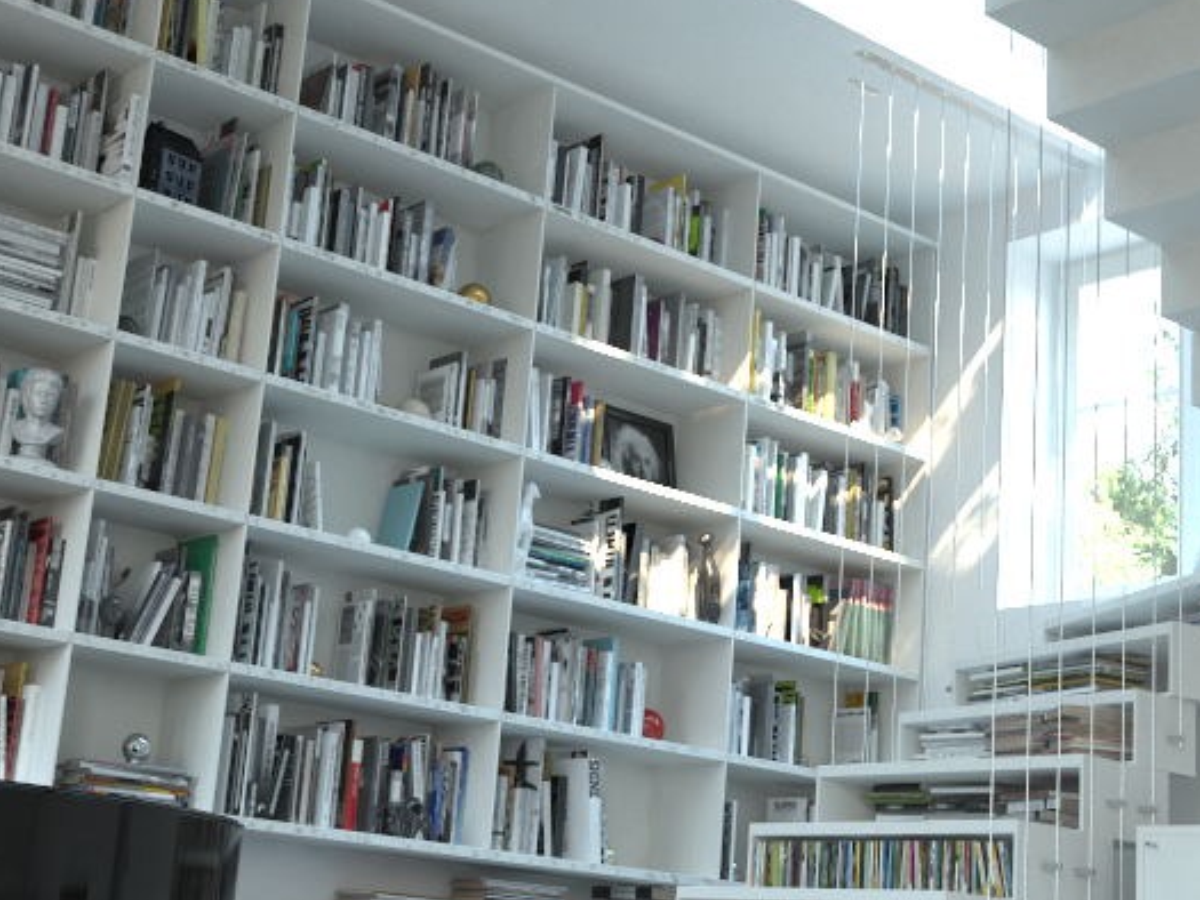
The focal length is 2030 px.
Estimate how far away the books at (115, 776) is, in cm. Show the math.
Edge pixels: (58, 773), (191, 780)
Actual size ≈ 31.9 cm
Size in pixels = sqrt((191 - 58)^2 + (780 - 773)^2) = 133 px
Depth = focal length * actual size / size in pixels = 2030 * 31.9 / 133 = 486.9 cm
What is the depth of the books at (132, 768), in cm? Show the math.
Edge pixels: (59, 764), (192, 775)
Actual size ≈ 31.8 cm
Size in pixels = sqrt((192 - 59)^2 + (775 - 764)^2) = 133 px
Depth = focal length * actual size / size in pixels = 2030 * 31.8 / 133 = 485.4 cm
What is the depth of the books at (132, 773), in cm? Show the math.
Edge pixels: (56, 772), (190, 779)
Actual size ≈ 32.3 cm
Size in pixels = sqrt((190 - 56)^2 + (779 - 772)^2) = 134 px
Depth = focal length * actual size / size in pixels = 2030 * 32.3 / 134 = 489.3 cm
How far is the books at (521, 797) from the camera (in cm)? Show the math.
Edge pixels: (522, 740), (525, 853)
Actual size ≈ 31.7 cm
Size in pixels = sqrt((525 - 522)^2 + (853 - 740)^2) = 113 px
Depth = focal length * actual size / size in pixels = 2030 * 31.7 / 113 = 569.5 cm
